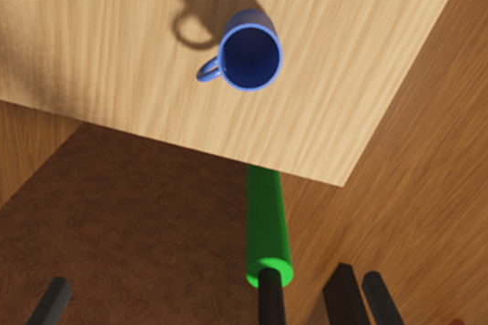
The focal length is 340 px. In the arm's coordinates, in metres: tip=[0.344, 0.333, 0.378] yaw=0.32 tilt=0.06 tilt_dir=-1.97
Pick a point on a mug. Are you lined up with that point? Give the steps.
Mug: pixel (246, 53)
Going straight down, the gripper lands at: (239, 40)
Offset right in the picture ≈ 0.008 m
Offset up in the picture ≈ -0.016 m
Picture right, in the arm's axes = (cos(yaw), sin(yaw)) = (cos(0.32), sin(0.32)) = (0.949, 0.315)
Picture up, in the arm's axes = (-sin(yaw), cos(yaw)) = (-0.315, 0.949)
Move = offset right × picture right + offset up × picture up = 0.008 × (0.949, 0.315) + (-0.016) × (-0.315, 0.949) = (0.013, -0.013) m
Target = tip + move = (0.344, 0.333) + (0.013, -0.013) = (0.357, 0.320) m
Length of the move = √(0.013² + (-0.013)²) = 0.018 m
Lined up (within 0.02 m)? 0.018 < 0.02, so yes
